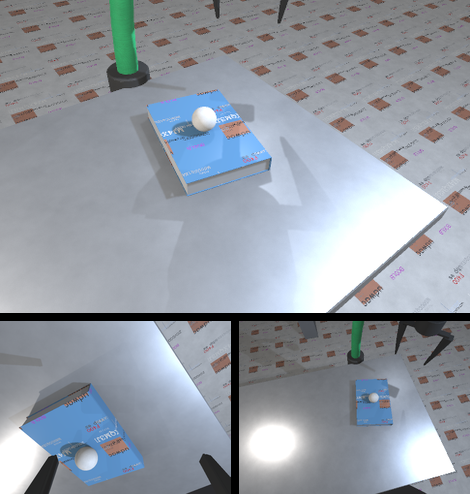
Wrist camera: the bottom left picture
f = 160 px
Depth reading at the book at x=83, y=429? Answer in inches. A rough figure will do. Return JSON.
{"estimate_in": 11}
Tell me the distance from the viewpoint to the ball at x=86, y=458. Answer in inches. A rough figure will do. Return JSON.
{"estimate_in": 11}
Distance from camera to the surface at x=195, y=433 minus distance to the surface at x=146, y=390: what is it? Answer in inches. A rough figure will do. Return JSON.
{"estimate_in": 2}
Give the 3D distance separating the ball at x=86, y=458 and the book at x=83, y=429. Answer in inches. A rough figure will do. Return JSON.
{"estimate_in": 2}
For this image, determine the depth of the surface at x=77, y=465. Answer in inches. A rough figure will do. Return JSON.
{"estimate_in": 11}
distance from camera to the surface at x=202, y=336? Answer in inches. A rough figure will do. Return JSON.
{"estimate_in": 36}
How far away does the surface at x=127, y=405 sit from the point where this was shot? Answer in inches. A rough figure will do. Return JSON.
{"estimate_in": 11}
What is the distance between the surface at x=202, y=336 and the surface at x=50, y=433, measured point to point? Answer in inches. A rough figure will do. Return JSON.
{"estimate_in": 39}
